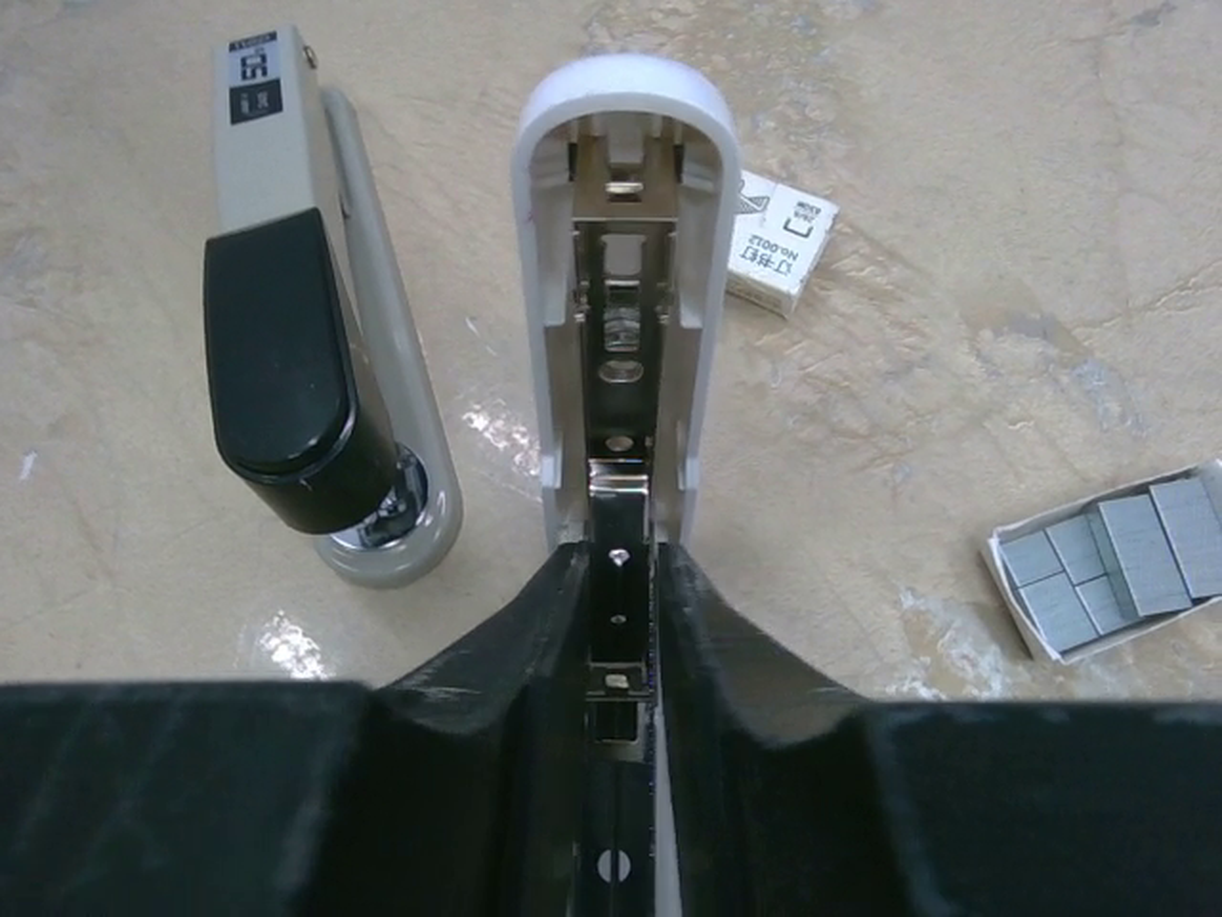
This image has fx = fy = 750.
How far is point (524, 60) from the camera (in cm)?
23.5
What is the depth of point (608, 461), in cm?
13.1
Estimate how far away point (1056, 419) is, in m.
0.191
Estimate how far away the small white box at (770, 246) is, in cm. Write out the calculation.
Actual size ≈ 3.0 cm
Edges: (750, 301), (791, 190)
Size in pixels = √((791 − 750)² + (301 − 190)²) = 118 px
Depth = focal length × actual size / size in pixels = 750 × 3.0 / 118 = 19.1 cm
